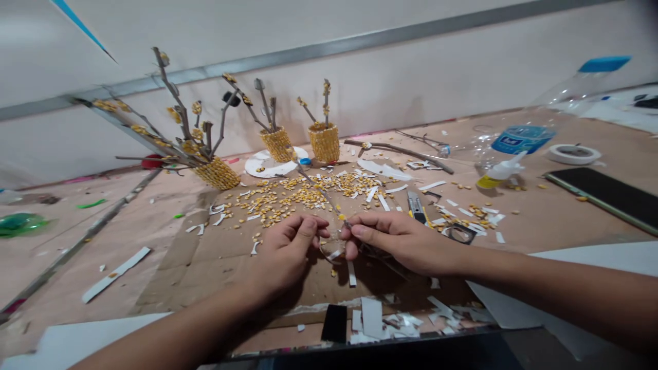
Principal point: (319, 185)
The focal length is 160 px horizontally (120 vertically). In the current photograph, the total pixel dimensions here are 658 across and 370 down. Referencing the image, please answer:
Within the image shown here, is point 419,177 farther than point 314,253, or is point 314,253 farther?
point 419,177

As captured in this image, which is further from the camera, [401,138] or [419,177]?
[401,138]

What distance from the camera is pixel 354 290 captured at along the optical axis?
0.223m

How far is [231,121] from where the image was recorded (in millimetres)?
517

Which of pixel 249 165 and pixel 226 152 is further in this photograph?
pixel 226 152

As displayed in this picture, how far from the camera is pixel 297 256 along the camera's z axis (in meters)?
0.180

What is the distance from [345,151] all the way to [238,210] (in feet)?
1.216

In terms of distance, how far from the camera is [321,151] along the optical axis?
1.425ft

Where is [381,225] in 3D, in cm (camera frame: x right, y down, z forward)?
(7.4, 6.4, 19.5)

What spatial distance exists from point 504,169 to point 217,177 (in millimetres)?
597

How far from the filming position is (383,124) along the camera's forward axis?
0.560 meters

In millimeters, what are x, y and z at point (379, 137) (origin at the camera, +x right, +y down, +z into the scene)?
(200, -216, 549)

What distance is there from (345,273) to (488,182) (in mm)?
356

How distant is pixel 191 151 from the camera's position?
0.275m

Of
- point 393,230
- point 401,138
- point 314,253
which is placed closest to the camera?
point 393,230

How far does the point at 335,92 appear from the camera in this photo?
485 millimetres

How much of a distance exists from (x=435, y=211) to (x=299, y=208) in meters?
0.264

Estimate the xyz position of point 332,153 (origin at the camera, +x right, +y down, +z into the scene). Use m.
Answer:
(0.034, -0.116, 0.440)

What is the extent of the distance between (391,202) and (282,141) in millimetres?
346

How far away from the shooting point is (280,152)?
0.474 metres

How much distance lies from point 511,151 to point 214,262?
0.619 metres

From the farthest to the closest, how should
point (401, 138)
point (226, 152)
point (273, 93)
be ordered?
point (226, 152)
point (401, 138)
point (273, 93)

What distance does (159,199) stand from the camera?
472 millimetres
